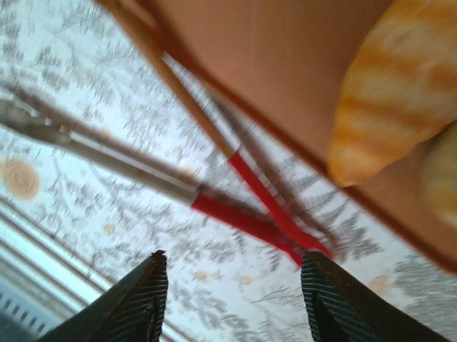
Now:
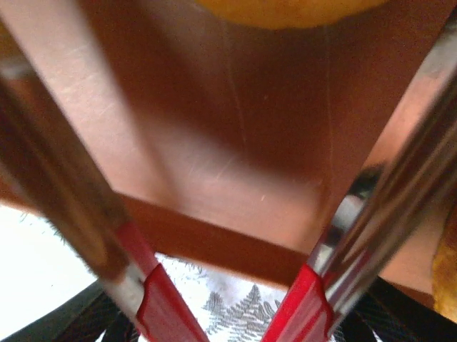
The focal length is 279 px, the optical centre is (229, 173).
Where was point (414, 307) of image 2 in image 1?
on the gripper
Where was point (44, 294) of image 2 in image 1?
[122, 128]
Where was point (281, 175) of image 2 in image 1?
[264, 63]
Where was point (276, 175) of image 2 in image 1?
[262, 62]
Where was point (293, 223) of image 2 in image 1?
[266, 94]
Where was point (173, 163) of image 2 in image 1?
[220, 47]
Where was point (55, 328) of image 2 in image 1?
on the gripper
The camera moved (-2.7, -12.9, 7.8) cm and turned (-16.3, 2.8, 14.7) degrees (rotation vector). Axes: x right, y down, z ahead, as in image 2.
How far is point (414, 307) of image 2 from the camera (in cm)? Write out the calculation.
Same point in image 1: it moves with the camera, so can't triangulate
Estimated depth ≈ 5.7 cm
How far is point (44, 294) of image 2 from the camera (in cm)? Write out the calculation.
Same point in image 1: (122, 128)
Lens distortion: small
Without the rotation = (122, 128) rotated by (16.3, -2.8, -14.7) degrees = (77, 74)
Shift in y = 74 - 294 = -220 px
Pixels from centre = 74 - 173 = -99 px
Depth = (focal length * move down - pixels from centre * move ahead) / shift = (279 * (-12.9) - (-99) * 7.8) / (-220) = (-3599.1 - (-772.2)) / (-220) = -2826.9 / (-220) = 12.8 cm
